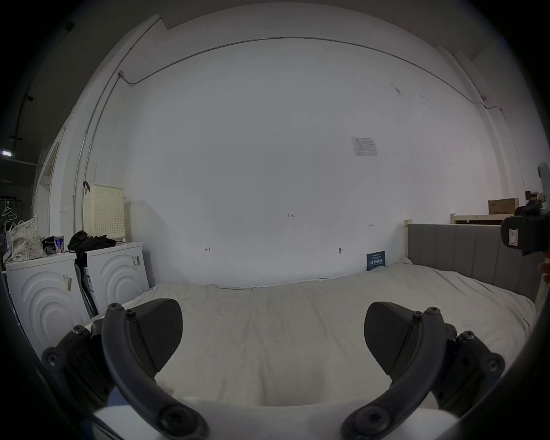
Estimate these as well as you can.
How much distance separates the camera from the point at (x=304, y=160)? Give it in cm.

114.0 centimetres

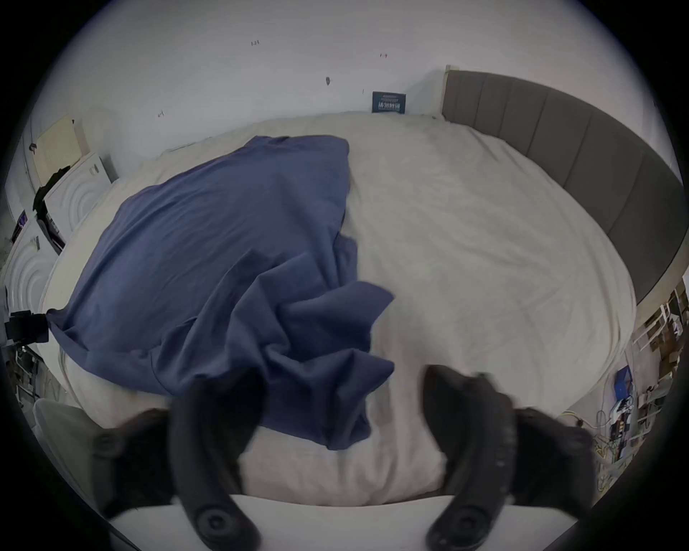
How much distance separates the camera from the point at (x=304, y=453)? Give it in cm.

10.0 centimetres

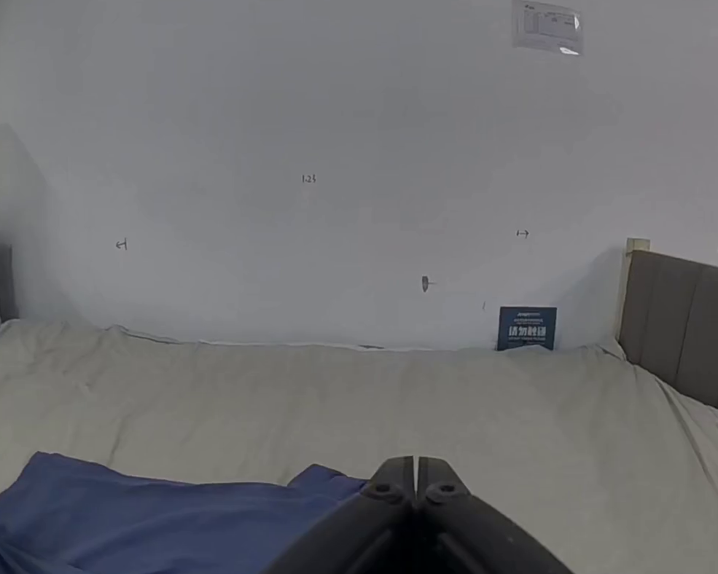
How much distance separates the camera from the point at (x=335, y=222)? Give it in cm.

115.6 centimetres

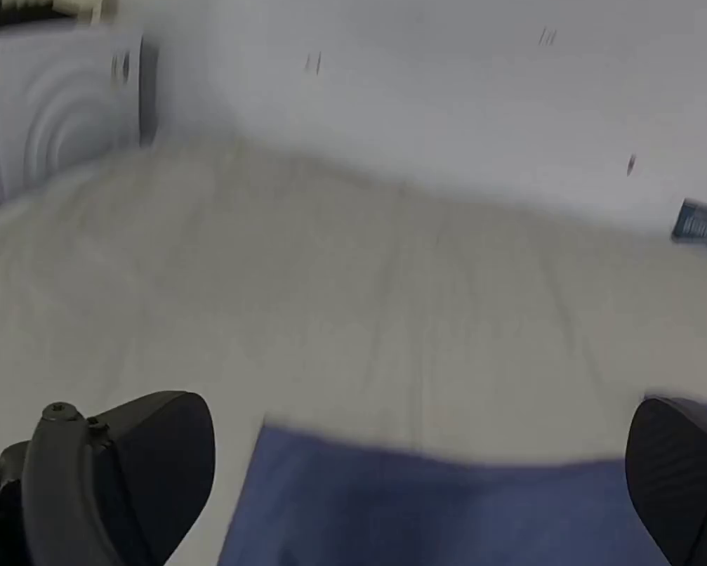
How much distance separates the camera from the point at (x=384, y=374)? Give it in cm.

47.9 centimetres

